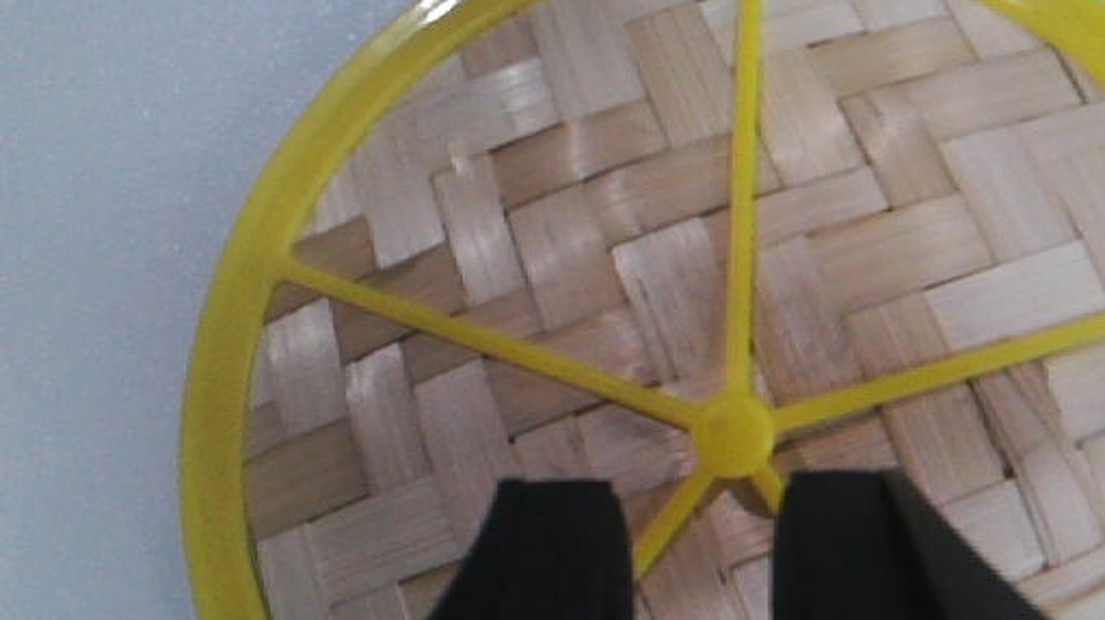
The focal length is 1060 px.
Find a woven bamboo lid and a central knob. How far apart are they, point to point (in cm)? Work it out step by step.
Woven bamboo lid: pixel (818, 189), depth ≈ 19.4 cm
Central knob: pixel (731, 430), depth ≈ 18.1 cm
Difference in the image plane ≈ 4.5 cm
Depth difference = 19.4 - 18.1 = 1.3 cm
Total distance = √(difference in the image plane² + depth difference²) = √(4.5² + 1.3²) = 4.7 cm
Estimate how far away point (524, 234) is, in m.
0.198
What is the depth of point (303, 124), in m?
0.216
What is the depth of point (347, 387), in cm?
20.2
